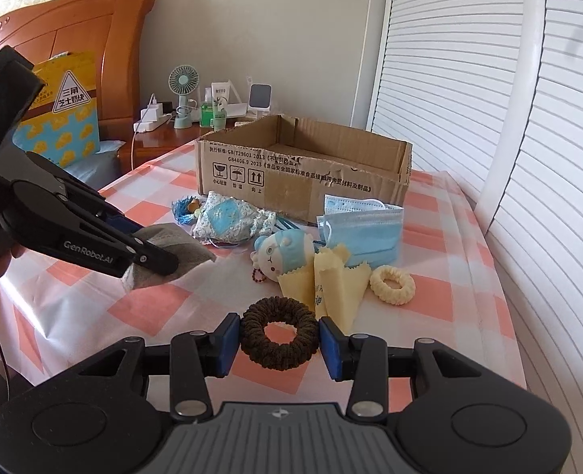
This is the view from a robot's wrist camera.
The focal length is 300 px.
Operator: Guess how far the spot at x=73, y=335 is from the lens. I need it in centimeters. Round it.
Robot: The depth is 18 centimeters.
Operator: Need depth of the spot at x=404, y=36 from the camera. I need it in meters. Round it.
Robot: Maybe 0.74 meters.
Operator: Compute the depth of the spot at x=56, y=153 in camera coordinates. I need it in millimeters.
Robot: 600 millimeters from the camera.
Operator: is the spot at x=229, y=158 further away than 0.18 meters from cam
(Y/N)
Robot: Y
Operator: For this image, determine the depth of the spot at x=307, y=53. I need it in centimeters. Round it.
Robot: I'd estimate 96 centimeters.
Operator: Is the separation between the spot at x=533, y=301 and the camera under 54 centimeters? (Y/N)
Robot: Y
